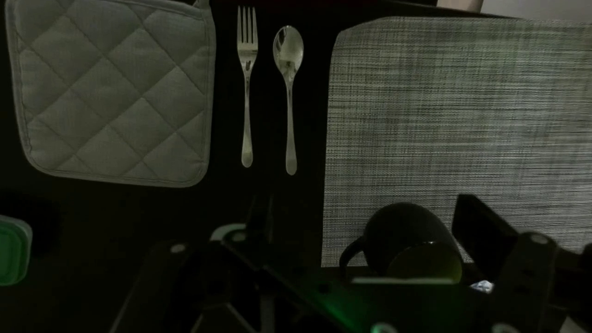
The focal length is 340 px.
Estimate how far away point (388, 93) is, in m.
0.404
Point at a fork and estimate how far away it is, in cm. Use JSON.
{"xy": [247, 101], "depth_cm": 39.3}
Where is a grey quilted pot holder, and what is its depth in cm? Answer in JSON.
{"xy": [116, 93], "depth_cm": 37.8}
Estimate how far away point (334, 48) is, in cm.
38.1
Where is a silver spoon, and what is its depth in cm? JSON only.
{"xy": [290, 101], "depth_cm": 39.5}
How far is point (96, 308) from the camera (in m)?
0.481
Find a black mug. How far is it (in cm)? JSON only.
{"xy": [397, 236], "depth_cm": 37.4}
